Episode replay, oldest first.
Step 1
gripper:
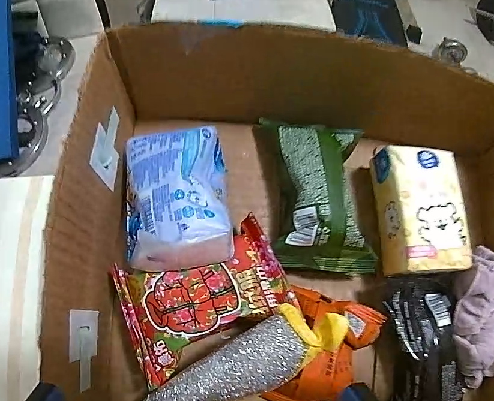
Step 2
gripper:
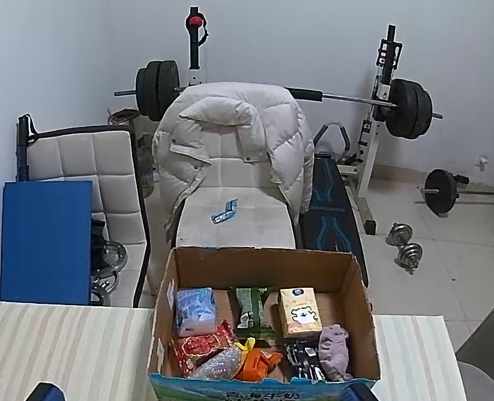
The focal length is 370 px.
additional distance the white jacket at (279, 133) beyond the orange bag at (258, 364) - 83.5 cm.
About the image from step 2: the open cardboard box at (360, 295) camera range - 59.2 cm.
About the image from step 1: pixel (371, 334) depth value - 23.2 cm.
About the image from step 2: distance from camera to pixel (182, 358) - 54.2 cm.
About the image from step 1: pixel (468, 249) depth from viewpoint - 24.0 cm.
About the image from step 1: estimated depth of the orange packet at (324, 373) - 20.4 cm.
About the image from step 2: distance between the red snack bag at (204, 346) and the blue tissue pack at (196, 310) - 6.2 cm.
